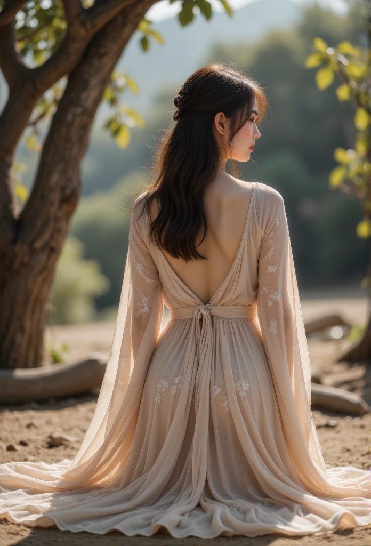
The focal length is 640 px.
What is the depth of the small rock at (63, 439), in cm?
337.5
